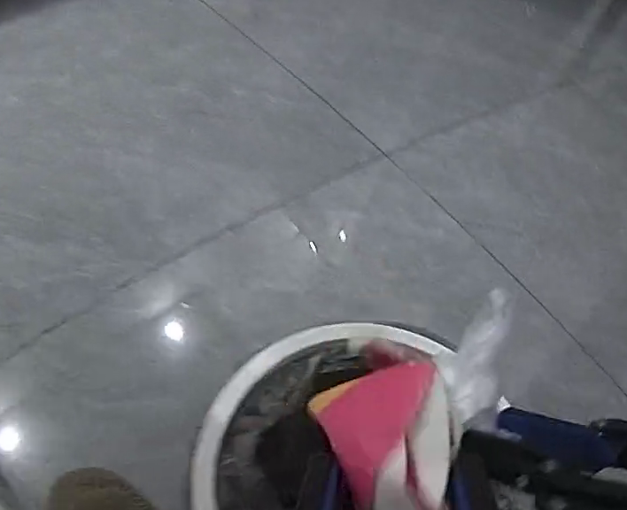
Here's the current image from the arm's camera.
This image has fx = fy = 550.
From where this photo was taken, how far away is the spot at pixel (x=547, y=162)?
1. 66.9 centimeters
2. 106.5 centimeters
2.
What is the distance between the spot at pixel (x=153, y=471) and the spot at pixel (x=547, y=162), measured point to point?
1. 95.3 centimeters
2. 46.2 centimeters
1.
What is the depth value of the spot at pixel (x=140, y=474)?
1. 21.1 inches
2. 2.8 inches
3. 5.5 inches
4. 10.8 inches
1.
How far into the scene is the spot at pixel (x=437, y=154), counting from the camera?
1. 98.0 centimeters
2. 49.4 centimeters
1.
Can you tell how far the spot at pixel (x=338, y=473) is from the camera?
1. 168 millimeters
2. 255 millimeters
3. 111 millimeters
3.
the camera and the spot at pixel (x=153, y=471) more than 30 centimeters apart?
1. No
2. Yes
2.
